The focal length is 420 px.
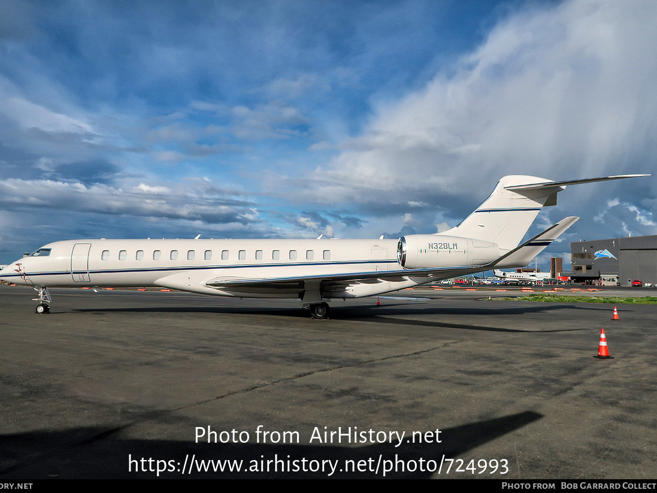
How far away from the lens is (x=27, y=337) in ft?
34.8

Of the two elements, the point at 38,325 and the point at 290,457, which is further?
the point at 38,325

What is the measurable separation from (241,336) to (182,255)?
687cm

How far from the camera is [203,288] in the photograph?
16442 millimetres

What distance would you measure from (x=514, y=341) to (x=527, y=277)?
7591 centimetres

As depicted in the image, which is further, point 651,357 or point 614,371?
point 651,357

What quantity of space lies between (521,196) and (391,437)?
44.8ft

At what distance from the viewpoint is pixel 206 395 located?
19.3 ft

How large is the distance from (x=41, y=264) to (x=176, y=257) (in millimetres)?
5592

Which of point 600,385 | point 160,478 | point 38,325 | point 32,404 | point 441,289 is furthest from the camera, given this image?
point 441,289

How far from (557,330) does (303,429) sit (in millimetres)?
11140

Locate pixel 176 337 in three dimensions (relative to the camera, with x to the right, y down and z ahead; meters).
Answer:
(-4.00, 2.40, 10.91)

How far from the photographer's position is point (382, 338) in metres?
11.2

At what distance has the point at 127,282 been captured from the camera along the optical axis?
1697cm

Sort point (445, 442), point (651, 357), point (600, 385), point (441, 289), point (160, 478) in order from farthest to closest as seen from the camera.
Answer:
point (441, 289) → point (651, 357) → point (600, 385) → point (445, 442) → point (160, 478)

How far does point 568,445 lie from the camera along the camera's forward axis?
14.2 ft

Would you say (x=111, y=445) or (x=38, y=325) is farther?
(x=38, y=325)

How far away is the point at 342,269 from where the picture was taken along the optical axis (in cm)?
1668

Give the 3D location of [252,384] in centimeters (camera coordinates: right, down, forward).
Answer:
(-118, 214, 645)

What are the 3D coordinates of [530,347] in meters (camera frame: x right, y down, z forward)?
(4.81, 2.40, 10.10)

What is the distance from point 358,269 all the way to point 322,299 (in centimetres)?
193

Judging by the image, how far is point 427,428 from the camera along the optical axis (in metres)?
4.75

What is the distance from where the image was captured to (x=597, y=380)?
7.04 m
